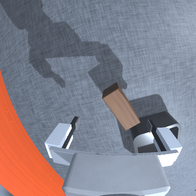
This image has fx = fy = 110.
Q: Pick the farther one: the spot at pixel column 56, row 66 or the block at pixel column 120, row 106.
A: The spot at pixel column 56, row 66.
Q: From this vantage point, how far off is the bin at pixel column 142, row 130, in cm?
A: 19.4 cm.
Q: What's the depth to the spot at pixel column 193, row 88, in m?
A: 0.202 m.
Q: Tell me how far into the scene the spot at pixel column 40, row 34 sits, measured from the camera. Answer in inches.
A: 7.7 in.
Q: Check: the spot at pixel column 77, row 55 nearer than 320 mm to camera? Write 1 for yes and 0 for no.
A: 1
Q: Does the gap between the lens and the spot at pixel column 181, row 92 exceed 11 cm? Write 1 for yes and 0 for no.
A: 1
